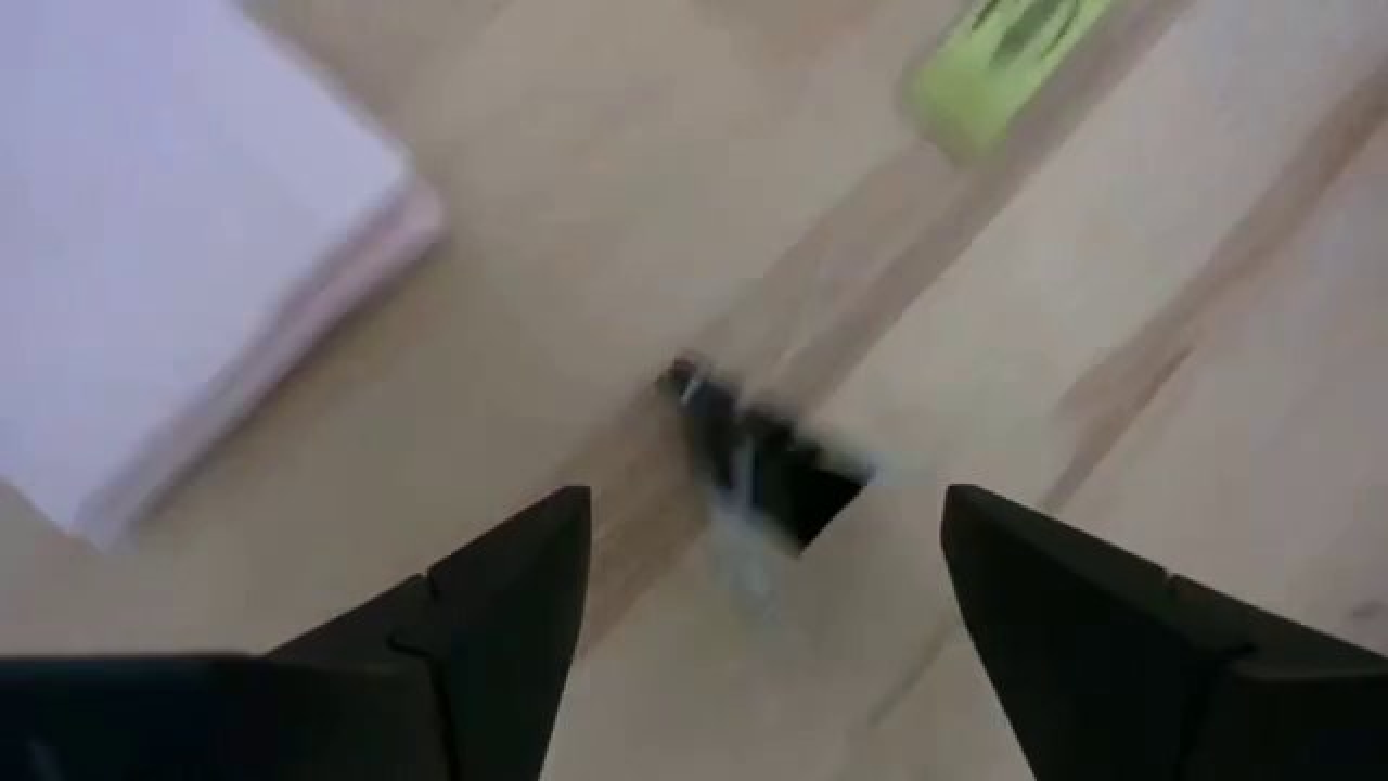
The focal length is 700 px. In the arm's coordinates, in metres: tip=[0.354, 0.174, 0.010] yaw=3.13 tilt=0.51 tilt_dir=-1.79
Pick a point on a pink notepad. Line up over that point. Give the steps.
Pink notepad: at (176, 239)
Spot straight below the gripper: (749, 510)
Gap right in the picture: about -0.090 m
Gap up in the picture: about 0.041 m
Picture right, in the arm's axes = (cos(yaw), sin(yaw)) = (cos(3.13), sin(3.13)) = (-1.000, 0.012)
Picture up, in the arm's axes = (-sin(yaw), cos(yaw)) = (-0.012, -1.000)
Move = gap right * picture right + gap up * picture up = -0.090 * (-1.000, 0.012) + 0.041 * (-0.012, -1.000) = (0.090, -0.042) m
Goal = tip + move = (0.354, 0.174) + (0.090, -0.042) = (0.444, 0.132) m
Distance to move = sqrt(0.090^2 + (-0.042)^2) = 0.099 m
Lined up before the move (within 0.02 m)? 0.099 >= 0.02, so no
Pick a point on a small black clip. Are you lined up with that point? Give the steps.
Small black clip: at (757, 469)
Spot straight below the gripper: (749, 510)
Gap right in the picture: about 0.001 m
Gap up in the picture: about 0.007 m
Picture right, in the arm's axes = (cos(yaw), sin(yaw)) = (cos(3.13), sin(3.13)) = (-1.000, 0.012)
Picture up, in the arm's axes = (-sin(yaw), cos(yaw)) = (-0.012, -1.000)
Move = gap right * picture right + gap up * picture up = 0.001 * (-1.000, 0.012) + 0.007 * (-0.012, -1.000) = (-0.001, -0.007) m
Goal = tip + move = (0.354, 0.174) + (-0.001, -0.007) = (0.353, 0.167) m
Distance to move = sqrt((-0.001)^2 + (-0.007)^2) = 0.007 m
Lined up (within 0.02 m)? 0.007 < 0.02, so yes
